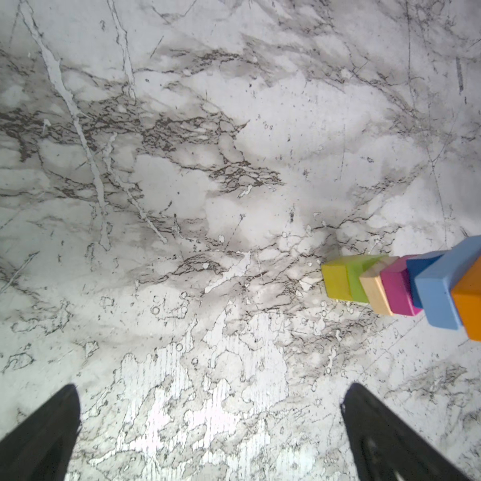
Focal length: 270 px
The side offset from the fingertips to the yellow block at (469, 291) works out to 0.131 meters to the right.
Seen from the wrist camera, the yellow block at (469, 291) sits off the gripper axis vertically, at 0.009 meters up.
